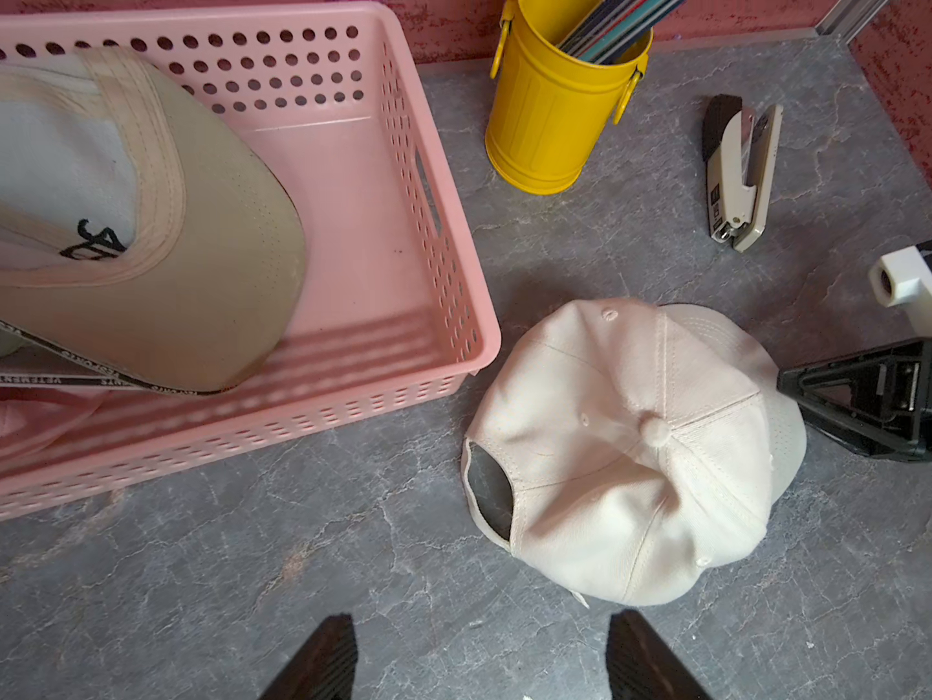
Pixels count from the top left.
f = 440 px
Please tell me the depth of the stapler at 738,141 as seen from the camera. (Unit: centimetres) 41.2 centimetres.
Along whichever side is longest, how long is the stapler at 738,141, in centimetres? 13.5 centimetres.
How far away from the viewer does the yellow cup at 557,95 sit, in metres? 0.298 metres.
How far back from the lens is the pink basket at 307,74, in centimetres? 32.0 centimetres.
